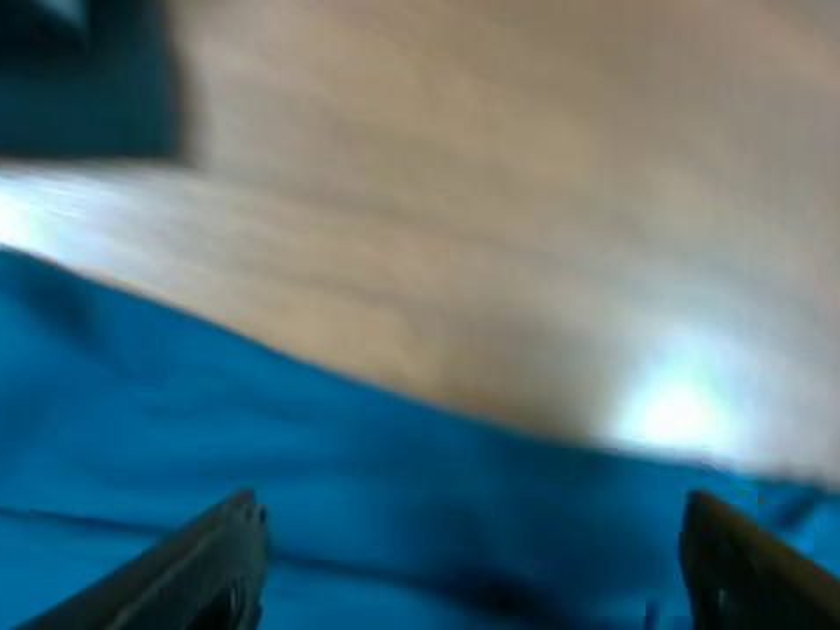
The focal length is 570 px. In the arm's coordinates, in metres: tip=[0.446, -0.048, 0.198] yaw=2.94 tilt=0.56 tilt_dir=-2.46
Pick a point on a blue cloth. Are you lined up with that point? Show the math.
Blue cloth: at (105, 412)
Where the gripper would land: (323, 369)
Gap right in the picture ≈ -0.096 m
Gap up in the picture ≈ -0.016 m
Picture right, in the arm's axes = (cos(yaw), sin(yaw)) = (cos(2.94), sin(2.94)) = (-0.980, 0.200)
Picture up, in the arm's axes = (-sin(yaw), cos(yaw)) = (-0.200, -0.980)
Move = gap right * picture right + gap up * picture up = -0.096 * (-0.980, 0.200) + (-0.016) * (-0.200, -0.980) = (0.097, -0.004) m
Goal = tip + move = (0.446, -0.048) + (0.097, -0.004) = (0.543, -0.052) m
Distance to move = sqrt(0.097^2 + (-0.004)^2) = 0.097 m
Lined up (within 0.02 m)? 0.097 >= 0.02, so no
